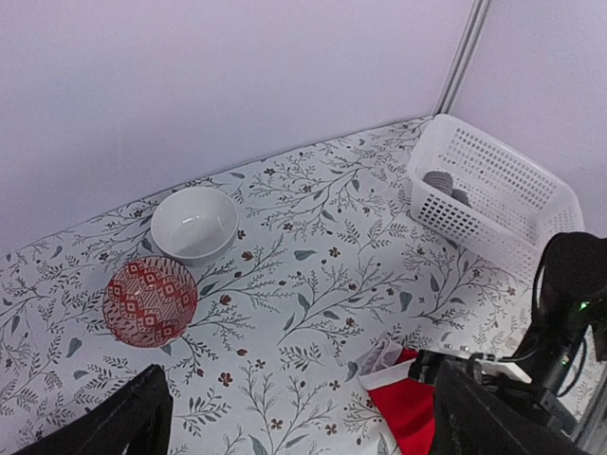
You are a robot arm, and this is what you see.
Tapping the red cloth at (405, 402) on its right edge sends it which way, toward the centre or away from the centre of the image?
Toward the centre.

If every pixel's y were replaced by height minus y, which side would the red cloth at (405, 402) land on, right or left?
Right.

